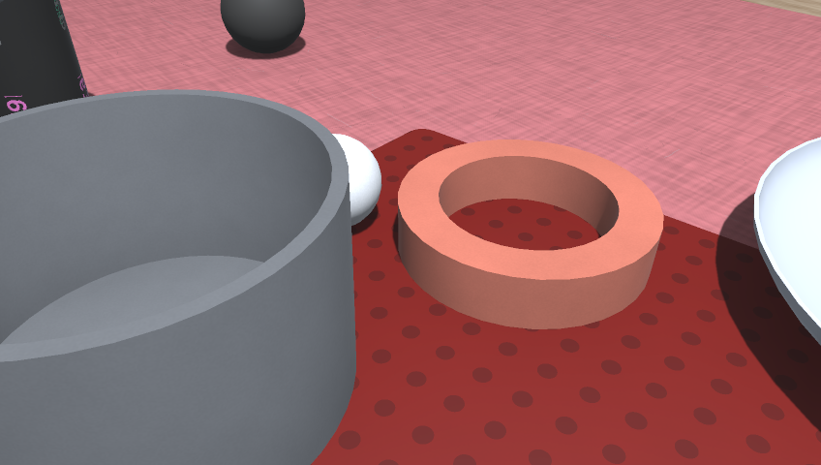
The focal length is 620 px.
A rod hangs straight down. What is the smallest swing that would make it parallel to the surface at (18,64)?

around 0°

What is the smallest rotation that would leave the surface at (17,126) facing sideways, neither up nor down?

around 0°

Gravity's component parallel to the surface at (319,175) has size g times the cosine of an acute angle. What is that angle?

around 1°

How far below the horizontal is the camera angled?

around 35°

